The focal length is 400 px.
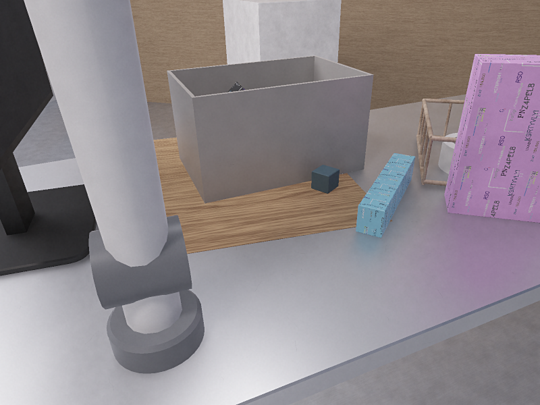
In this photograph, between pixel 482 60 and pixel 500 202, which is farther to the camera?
pixel 500 202

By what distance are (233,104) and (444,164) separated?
0.397 metres

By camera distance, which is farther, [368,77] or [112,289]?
[368,77]

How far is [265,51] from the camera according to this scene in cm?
206.3

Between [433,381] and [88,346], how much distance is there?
1229 millimetres

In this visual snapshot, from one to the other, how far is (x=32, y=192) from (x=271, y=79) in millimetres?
477

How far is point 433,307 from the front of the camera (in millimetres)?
438

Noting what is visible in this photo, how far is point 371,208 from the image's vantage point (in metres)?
0.539

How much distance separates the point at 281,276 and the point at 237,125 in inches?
9.63

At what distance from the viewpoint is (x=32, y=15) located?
207 millimetres

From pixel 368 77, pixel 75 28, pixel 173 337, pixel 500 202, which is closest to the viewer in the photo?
pixel 75 28

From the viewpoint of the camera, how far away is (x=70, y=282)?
1.601ft

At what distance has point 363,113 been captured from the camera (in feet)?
2.248

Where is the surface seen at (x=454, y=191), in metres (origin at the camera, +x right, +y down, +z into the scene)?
(0.268, -0.016, 0.586)

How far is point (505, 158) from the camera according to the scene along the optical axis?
1.789 feet

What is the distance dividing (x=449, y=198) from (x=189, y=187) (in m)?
0.419

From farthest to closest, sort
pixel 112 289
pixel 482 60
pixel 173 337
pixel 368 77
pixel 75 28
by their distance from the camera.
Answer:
pixel 368 77 → pixel 482 60 → pixel 173 337 → pixel 112 289 → pixel 75 28

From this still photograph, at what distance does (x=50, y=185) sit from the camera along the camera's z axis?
71.5cm

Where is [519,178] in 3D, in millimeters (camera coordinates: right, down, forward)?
(342, -33, 553)

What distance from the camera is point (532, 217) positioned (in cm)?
57.5

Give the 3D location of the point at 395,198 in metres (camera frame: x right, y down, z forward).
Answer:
(0.181, -0.006, 0.584)

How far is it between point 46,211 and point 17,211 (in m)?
0.066
